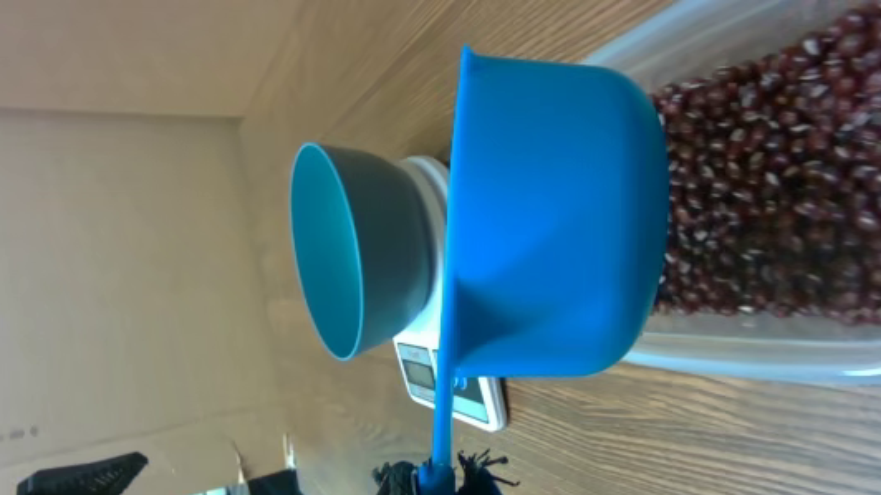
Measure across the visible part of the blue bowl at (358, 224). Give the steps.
Physical size ≈ 13.6 cm
Opposite edges: (342, 149), (381, 341)
Size in pixels = √((381 − 342)² + (341 − 149)²) = 196 px
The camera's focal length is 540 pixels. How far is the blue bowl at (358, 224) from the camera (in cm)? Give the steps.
Distance from the camera = focal length × physical size / size in pixels = 540 × 13.6 / 196 = 37.5 cm
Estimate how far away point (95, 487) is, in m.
0.450
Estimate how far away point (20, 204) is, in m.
0.975
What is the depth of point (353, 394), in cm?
74.4
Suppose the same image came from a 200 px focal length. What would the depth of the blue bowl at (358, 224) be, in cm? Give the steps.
Distance from the camera = focal length × physical size / size in pixels = 200 × 13.6 / 196 = 13.9 cm
